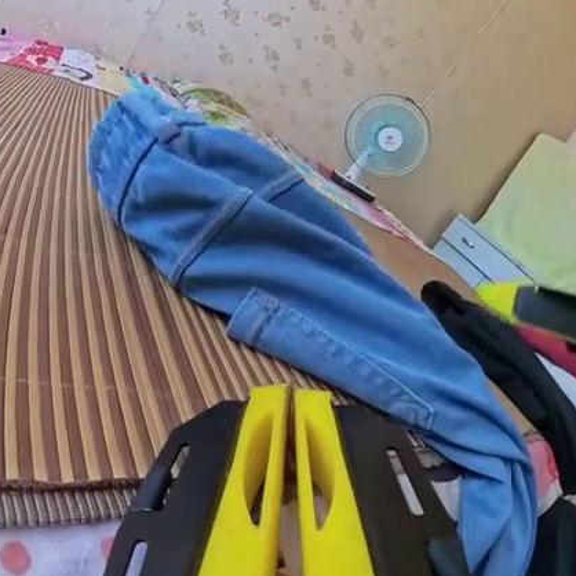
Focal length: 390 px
Estimate the camera's range to point column 335, row 281. [metres]
approximately 0.22 metres
What's the distance between point column 455, row 141 and point column 513, row 88? [metres]
approximately 0.51 metres
Which is closer to the camera if you compare point column 455, row 141 and point column 33, row 145?
point column 33, row 145
How far from the camera would you say point column 513, row 88 is? [metres]
approximately 2.00 metres
